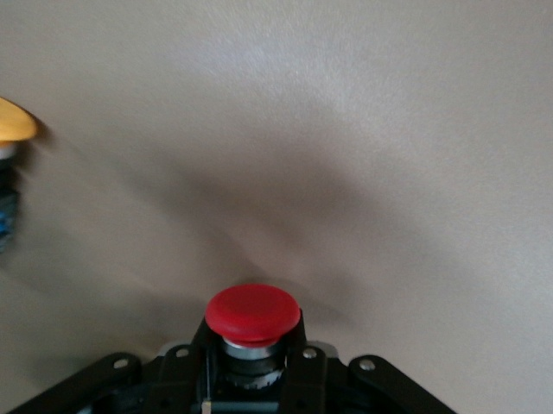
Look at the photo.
[request] What's the straight distance from the button @ (252,315) over to the spot at pixel (47,94) in inches? Answer in JSON.
[reply] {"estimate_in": 5.3}
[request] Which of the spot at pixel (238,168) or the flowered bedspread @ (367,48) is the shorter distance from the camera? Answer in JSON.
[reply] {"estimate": null}
